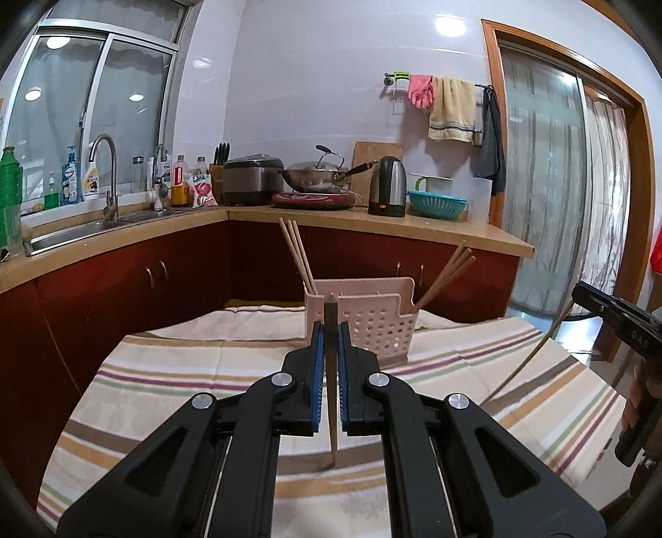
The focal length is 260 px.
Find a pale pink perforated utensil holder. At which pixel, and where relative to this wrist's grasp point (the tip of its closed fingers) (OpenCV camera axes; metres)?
[380,331], offset (0.076, 0.063, 0.247)

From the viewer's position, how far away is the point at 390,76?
1.02 metres

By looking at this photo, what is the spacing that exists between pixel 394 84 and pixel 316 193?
759 millimetres

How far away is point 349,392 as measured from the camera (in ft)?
0.24

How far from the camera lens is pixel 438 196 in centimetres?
92.8

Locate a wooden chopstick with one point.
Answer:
(332,430)

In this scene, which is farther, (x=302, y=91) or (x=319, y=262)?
(x=302, y=91)

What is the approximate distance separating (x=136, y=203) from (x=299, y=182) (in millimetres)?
844

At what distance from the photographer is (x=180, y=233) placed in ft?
2.42

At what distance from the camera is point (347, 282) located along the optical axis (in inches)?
16.05

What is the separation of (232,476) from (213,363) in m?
0.41

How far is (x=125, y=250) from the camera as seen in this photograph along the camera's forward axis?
53.6cm

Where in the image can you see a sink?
(103, 225)

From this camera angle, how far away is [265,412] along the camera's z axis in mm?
59

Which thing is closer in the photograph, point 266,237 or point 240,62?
point 266,237

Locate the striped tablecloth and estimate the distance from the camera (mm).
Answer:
[173,372], 341 mm

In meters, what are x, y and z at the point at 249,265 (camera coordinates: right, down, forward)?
(-0.332, -0.006, 0.995)

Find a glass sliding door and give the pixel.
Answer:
(546, 186)

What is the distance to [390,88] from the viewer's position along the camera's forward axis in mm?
1096

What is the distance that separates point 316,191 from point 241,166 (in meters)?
0.36

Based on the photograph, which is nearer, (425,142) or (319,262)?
(319,262)

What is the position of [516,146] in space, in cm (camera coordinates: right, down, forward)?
(112.7, -73.8, 112.2)

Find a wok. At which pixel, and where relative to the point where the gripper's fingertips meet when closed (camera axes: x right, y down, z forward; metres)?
(318,171), offset (-0.051, -0.422, 0.857)
